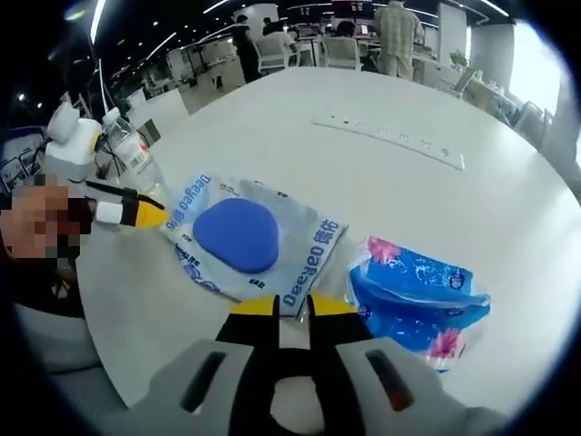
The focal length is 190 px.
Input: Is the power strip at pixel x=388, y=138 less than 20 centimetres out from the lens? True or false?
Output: False.
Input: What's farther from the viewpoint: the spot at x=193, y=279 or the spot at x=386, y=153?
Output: The spot at x=386, y=153.
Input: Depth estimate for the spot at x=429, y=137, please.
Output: 27.8 centimetres.
